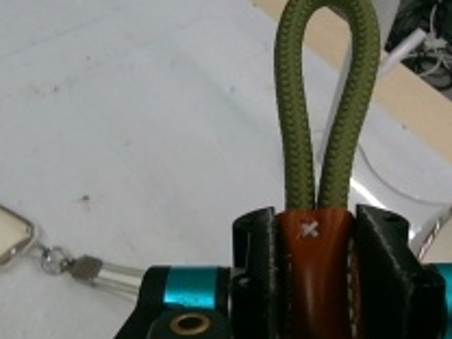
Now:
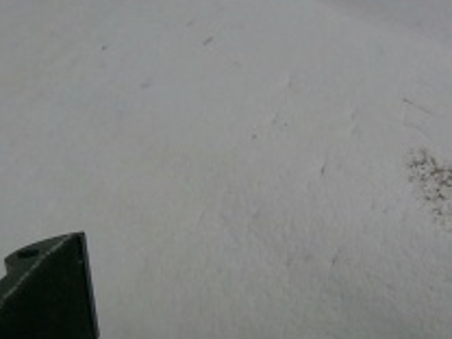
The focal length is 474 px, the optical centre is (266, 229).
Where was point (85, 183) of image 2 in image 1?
out of view
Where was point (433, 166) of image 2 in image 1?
out of view
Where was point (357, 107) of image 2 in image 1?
out of view
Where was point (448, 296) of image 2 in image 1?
out of view
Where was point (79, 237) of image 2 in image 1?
on the gripper
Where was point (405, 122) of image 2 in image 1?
out of view
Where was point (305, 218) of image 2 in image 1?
out of view
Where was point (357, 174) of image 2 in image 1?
out of view
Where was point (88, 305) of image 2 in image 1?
on the gripper
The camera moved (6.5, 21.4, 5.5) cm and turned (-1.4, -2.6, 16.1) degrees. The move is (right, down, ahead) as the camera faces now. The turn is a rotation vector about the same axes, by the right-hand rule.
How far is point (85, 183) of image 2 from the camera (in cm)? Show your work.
Same point in image 1: out of view, so can't triangulate
Depth ≈ 16.3 cm
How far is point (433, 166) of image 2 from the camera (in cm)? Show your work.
Same point in image 1: out of view, so can't triangulate
Depth ≈ 15.5 cm
